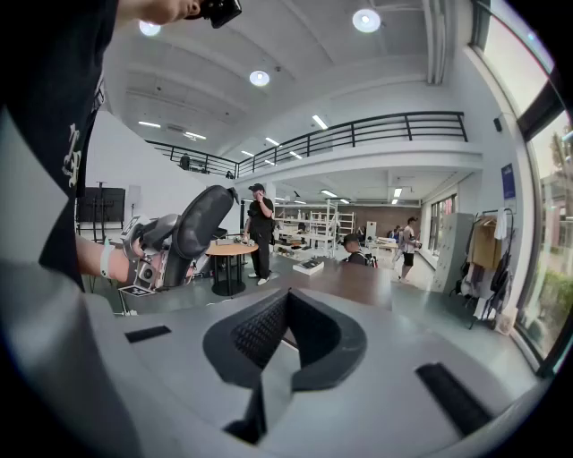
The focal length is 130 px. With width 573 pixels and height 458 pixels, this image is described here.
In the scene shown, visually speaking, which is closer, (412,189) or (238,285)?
(238,285)

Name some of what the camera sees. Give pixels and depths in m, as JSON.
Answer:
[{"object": "table", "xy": [354, 279], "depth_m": 1.001}]

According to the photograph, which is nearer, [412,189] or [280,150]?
[412,189]

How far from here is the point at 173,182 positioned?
2.559 m

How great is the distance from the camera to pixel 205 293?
5.969 feet

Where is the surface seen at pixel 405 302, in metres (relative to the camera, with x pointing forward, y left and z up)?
(1.819, -2.151, -1.461)

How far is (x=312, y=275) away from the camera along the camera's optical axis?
109.0cm

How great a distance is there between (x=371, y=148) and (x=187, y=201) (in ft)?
14.785

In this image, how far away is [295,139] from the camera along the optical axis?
12.590 ft

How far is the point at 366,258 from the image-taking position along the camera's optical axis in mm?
1716

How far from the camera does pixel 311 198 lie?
671.3 cm

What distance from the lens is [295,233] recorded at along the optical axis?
3983 mm

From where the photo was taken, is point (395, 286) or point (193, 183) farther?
point (193, 183)

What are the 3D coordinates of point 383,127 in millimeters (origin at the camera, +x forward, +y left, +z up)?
(2299, -2159, 2209)

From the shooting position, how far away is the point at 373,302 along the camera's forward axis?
67.3 centimetres

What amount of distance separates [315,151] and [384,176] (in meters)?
2.154

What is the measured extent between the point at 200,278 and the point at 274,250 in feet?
9.347

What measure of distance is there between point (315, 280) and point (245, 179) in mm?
5137
